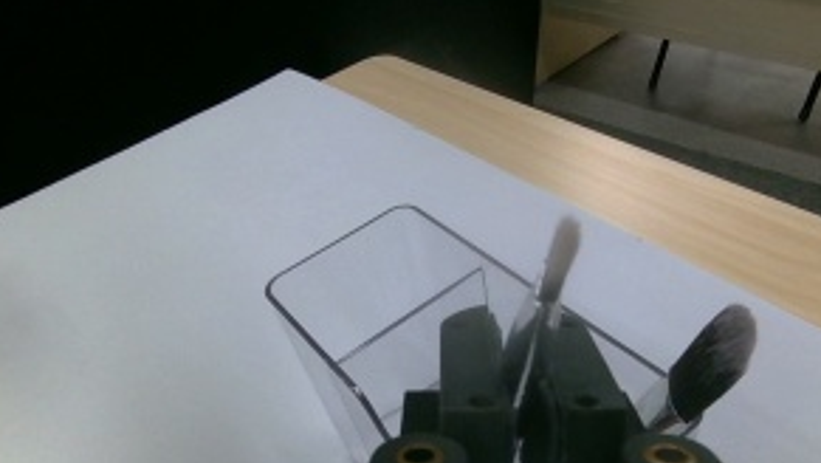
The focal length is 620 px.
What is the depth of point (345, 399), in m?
0.182
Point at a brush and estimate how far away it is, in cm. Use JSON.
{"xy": [709, 368], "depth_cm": 12.8}
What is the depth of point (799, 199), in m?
1.337
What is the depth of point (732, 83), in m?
1.693
